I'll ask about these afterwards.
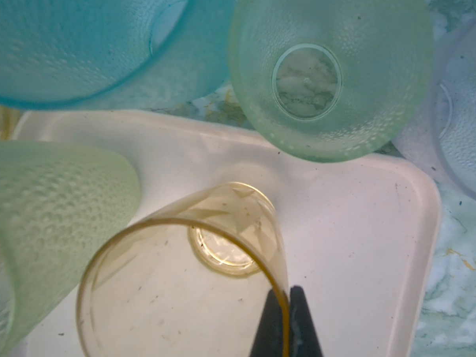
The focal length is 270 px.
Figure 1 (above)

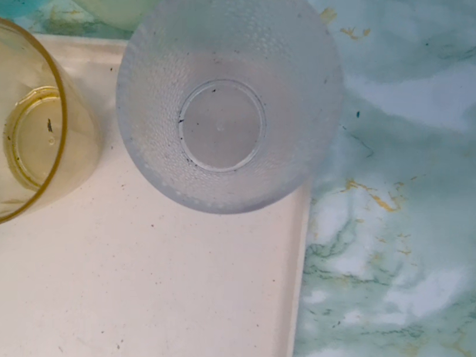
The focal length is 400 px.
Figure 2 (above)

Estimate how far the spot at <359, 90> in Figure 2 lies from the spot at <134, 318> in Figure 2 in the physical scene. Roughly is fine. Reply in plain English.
It comes to 16 cm.
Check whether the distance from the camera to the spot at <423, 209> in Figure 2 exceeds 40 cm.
no
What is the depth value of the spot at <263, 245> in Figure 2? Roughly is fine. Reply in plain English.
About 21 cm from the camera.
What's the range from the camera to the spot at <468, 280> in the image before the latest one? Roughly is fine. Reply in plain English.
Approximately 17 cm.
